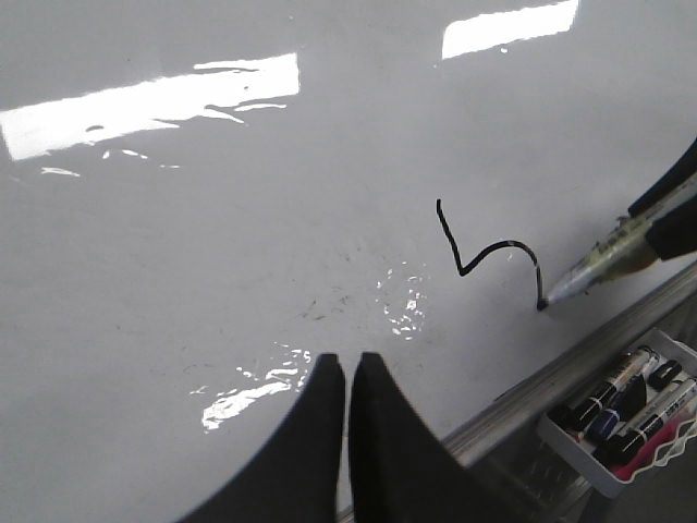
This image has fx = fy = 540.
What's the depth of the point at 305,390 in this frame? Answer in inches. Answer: ~3.7 in
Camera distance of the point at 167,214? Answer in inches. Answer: ~9.6 in
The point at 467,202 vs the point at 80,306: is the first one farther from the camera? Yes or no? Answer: Yes
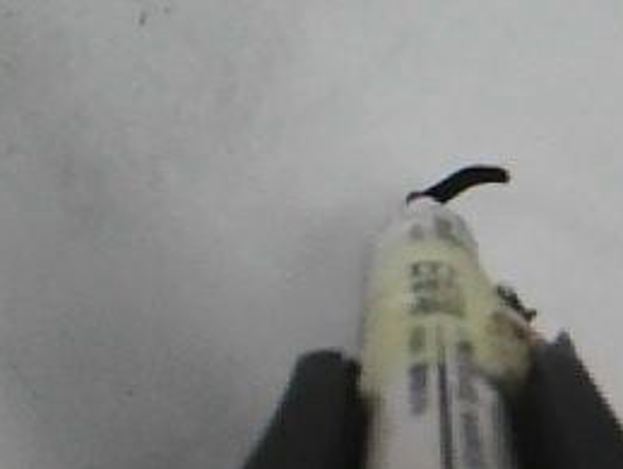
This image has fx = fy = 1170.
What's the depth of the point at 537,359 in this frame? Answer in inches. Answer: ~4.6 in
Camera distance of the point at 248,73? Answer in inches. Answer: ~8.2 in
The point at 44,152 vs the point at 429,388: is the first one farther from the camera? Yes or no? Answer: Yes
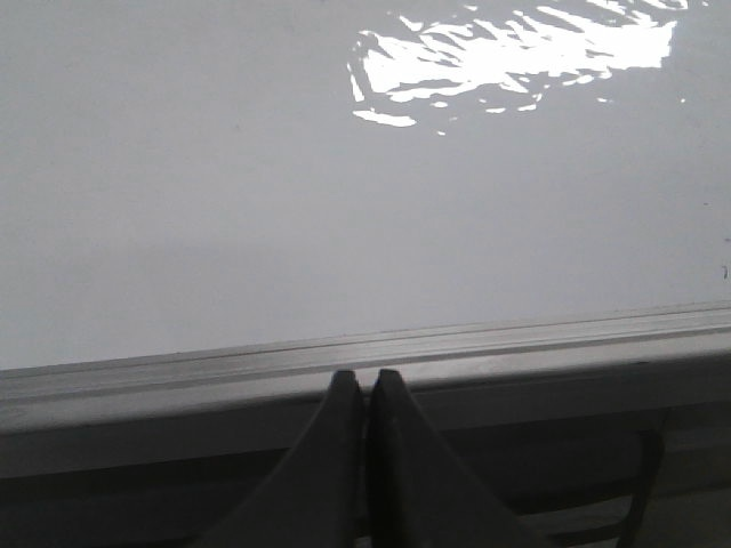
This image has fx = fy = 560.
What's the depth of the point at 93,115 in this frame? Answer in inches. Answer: ~7.8 in
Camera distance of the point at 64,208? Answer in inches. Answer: ~7.6 in
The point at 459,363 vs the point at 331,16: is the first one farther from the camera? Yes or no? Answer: No
